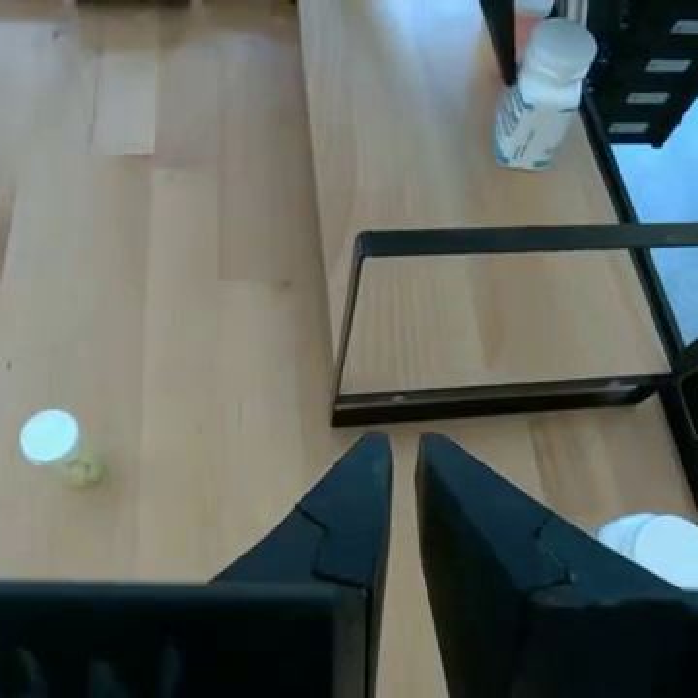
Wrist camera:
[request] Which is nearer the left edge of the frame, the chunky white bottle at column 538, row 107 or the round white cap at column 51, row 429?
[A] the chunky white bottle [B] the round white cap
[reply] B
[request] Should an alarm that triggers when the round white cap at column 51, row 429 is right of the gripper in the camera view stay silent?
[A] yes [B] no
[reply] A
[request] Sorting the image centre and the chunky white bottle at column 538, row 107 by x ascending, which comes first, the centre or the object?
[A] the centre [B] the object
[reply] A
